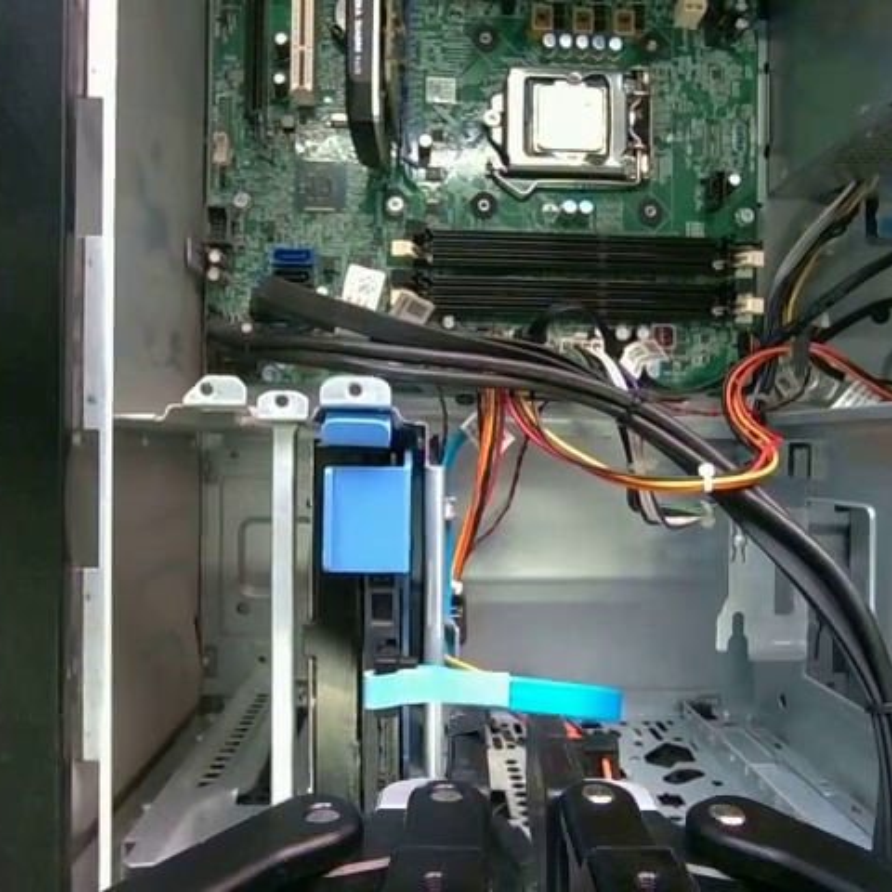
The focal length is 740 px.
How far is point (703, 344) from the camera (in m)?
0.331
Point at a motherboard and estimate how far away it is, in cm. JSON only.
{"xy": [476, 166], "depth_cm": 32.4}
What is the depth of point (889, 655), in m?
0.235
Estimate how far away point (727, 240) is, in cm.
31.6
